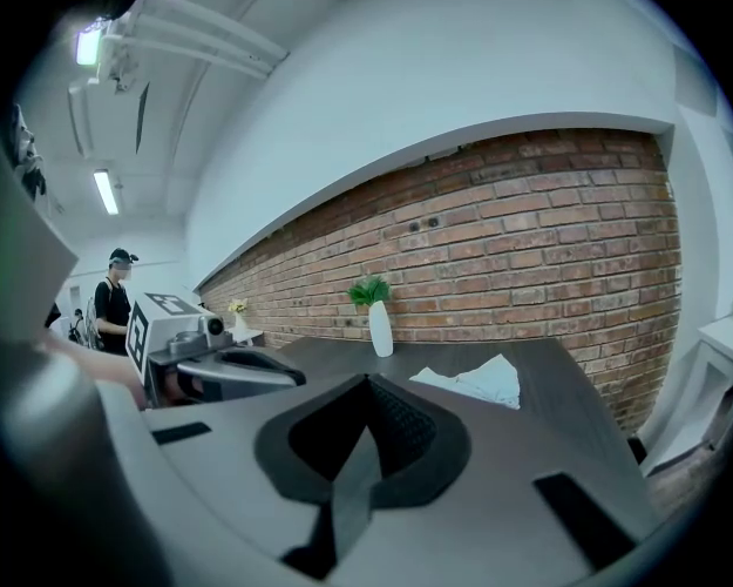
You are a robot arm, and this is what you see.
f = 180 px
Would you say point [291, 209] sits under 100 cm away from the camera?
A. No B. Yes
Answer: B.
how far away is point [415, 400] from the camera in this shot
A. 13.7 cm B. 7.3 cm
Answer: B.
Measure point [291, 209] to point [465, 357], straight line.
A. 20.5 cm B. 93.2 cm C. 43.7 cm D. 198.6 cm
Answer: B.
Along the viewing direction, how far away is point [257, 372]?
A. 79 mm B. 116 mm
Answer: B.
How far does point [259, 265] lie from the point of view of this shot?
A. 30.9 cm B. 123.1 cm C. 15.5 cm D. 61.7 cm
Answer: B.
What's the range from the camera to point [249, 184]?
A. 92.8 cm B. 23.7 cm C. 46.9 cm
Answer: A.
